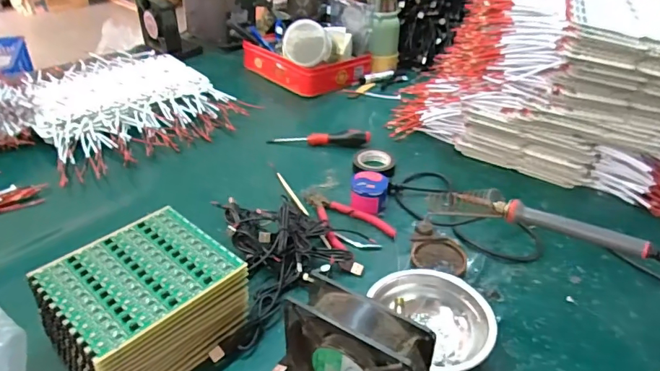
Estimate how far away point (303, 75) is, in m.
1.03
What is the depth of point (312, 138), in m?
0.82
